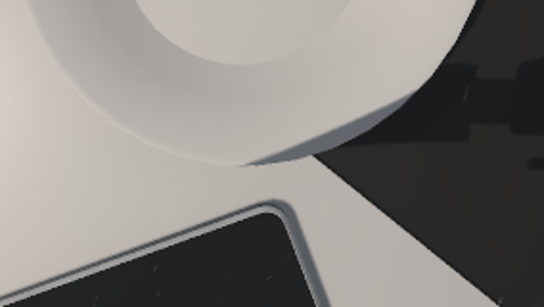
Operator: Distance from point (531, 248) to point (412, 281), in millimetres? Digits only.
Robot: 53
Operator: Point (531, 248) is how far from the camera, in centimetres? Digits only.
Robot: 28.4
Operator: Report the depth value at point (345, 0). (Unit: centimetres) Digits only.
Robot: 23.7
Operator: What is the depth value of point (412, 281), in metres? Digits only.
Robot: 0.279
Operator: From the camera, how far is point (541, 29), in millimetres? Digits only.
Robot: 257
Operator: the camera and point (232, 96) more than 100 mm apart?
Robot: yes
